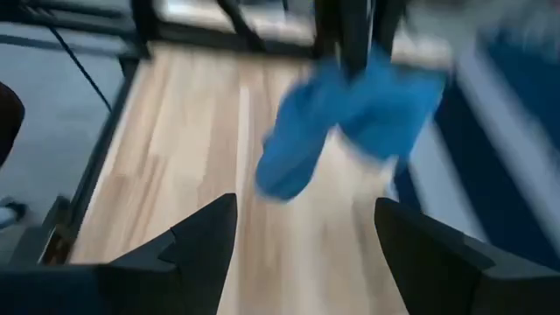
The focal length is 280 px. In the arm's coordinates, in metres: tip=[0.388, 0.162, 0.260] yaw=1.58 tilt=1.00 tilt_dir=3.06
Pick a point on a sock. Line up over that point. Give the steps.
Sock: at (351, 122)
Where the gripper would land: (256, 313)
Gap right in the picture ≈ 0.043 m
Gap up in the picture ≈ 0.085 m
Picture right, in the arm's axes = (cos(yaw), sin(yaw)) = (cos(1.58), sin(1.58)) = (-0.009, 1.000)
Picture up, in the arm's axes = (-sin(yaw), cos(yaw)) = (-1.000, -0.009)
Move = gap right × picture right + gap up × picture up = 0.043 × (-0.009, 1.000) + 0.085 × (-1.000, -0.009) = (-0.085, 0.042) m
Target = tip + move = (0.388, 0.162) + (-0.085, 0.042) = (0.303, 0.204) m
Length of the move = √((-0.085)² + 0.042²) = 0.095 m
Already lined up (within 0.02 m)? 0.095 ≥ 0.02, so no
